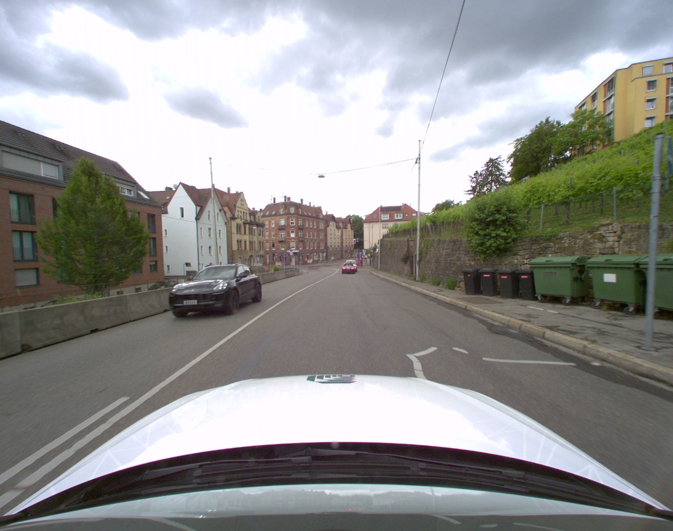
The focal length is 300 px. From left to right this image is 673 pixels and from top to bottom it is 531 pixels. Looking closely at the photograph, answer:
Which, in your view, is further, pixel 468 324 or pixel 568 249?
pixel 568 249

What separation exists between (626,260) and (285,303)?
32.1 ft

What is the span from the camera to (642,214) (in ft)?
32.8

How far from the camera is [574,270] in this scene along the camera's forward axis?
29.2 ft

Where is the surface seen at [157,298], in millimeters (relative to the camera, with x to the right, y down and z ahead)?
(-6370, 1158, 10310)

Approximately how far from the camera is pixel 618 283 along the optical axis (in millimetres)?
7602

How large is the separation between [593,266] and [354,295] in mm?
8317

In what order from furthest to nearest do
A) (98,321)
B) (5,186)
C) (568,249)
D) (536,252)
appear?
1. (5,186)
2. (536,252)
3. (568,249)
4. (98,321)

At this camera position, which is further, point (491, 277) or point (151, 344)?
point (491, 277)

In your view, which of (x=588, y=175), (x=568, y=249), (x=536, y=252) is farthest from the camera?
(x=588, y=175)

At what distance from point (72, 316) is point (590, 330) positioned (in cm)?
1146

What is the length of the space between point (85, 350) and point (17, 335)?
1.38m

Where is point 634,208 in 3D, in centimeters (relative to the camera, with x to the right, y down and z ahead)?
(1148, -218, 1181)

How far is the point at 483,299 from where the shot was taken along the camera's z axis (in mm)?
11006

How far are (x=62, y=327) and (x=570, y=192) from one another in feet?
58.2

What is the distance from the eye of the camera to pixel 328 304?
35.4 ft

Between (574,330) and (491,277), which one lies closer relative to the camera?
(574,330)

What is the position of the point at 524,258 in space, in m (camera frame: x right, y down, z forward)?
(6.99, -0.27, 11.27)

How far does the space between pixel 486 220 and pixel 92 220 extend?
16757 mm

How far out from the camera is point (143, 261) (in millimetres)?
14192

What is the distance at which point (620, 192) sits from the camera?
388 inches

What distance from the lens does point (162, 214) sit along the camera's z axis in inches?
1726

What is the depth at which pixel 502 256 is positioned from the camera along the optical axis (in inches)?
477
